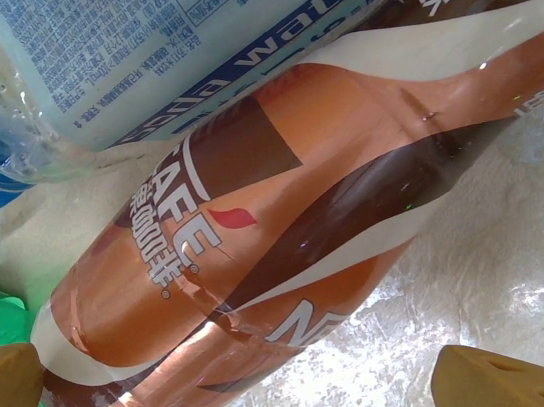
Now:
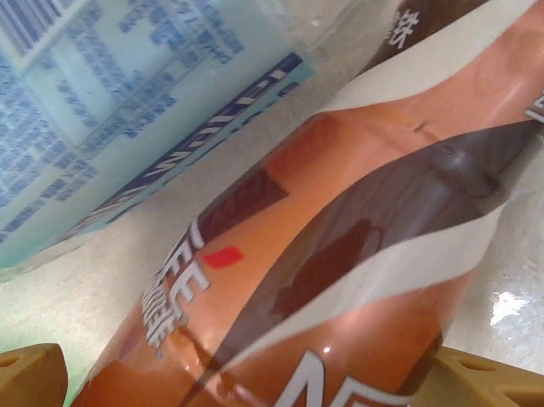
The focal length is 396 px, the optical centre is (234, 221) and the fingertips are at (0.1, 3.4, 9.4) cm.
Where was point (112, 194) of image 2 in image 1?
[200, 80]
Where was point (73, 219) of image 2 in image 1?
[158, 104]
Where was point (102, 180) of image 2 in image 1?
[202, 55]
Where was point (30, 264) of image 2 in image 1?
[105, 158]
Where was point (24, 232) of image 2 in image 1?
[116, 108]
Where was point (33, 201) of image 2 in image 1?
[133, 71]
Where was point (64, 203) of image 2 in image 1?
[160, 77]
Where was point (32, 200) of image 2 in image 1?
[132, 70]
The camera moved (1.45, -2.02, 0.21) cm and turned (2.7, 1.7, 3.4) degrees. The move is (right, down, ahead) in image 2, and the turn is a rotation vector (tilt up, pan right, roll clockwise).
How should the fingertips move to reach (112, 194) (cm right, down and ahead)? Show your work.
Match in image 1: (200, 80)
Lens distortion: small
Corrected for the turn = (200, 80) rotated by (-2.7, -1.7, -3.4) degrees = (181, 103)
Parallax in y = 103 - 194 = -91 px
Pixels from centre = 103 - 221 = -118 px
Depth = (focal length * move down - pixels from centre * move ahead) / parallax = (396 * (-2.02) - (-118) * 0.21) / (-91) = (-799.92 - (-24.78)) / (-91) = -775.14 / (-91) = 8.5 cm
Right of the camera = (x - centre x) * depth / focal length = (112 - 234) * 8.5 / 396 = -2.6 cm
Down from the camera = (y - centre y) * depth / focal length = (194 - 221) * 8.5 / 396 = -0.6 cm
From the fingertips = (right, down, depth) - fingertips = (-2.6, -0.6, 8.5) - (0.1, 3.4, 9.4) = (-2.7, -4.0, -0.9) cm
Would closing now pinch that exact spot? no
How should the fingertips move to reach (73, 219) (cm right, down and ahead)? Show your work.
Match in image 1: (158, 104)
Lens distortion: small
Corrected for the turn = (158, 104) rotated by (-2.7, -1.7, -3.4) degrees = (141, 128)
Parallax in y = 128 - 219 = -91 px
Pixels from centre = 128 - 221 = -93 px
Depth = (focal length * move down - pixels from centre * move ahead) / parallax = (396 * (-2.02) - (-93) * 0.21) / (-91) = (-799.92 - (-19.53)) / (-91) = -780.39 / (-91) = 8.6 cm
Right of the camera = (x - centre x) * depth / focal length = (73 - 234) * 8.6 / 396 = -3.5 cm
Down from the camera = (y - centre y) * depth / focal length = (219 - 221) * 8.6 / 396 = 0.0 cm
From the fingertips = (right, down, depth) - fingertips = (-3.5, 0.0, 8.6) - (0.1, 3.4, 9.4) = (-3.6, -3.4, -0.8) cm
Would closing now pinch that exact spot? no
